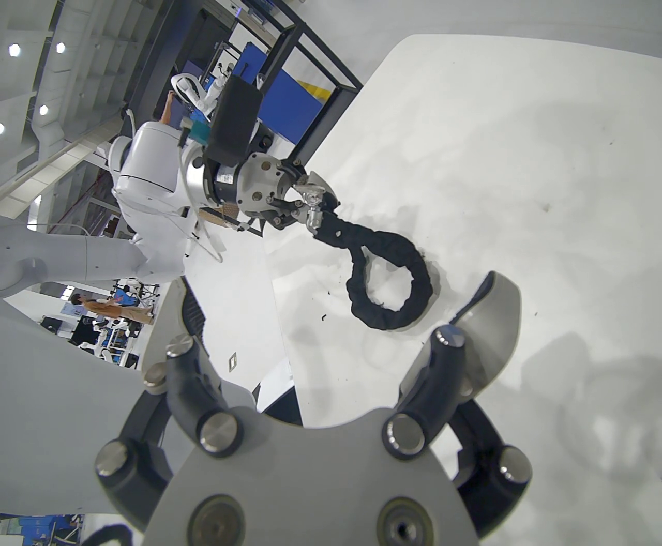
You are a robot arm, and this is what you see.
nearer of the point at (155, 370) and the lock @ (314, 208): the point at (155, 370)
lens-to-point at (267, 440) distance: 5 cm
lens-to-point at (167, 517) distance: 4 cm
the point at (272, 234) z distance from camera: 67 cm
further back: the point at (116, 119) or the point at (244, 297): the point at (116, 119)
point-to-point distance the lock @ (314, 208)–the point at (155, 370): 21 cm
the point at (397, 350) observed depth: 30 cm
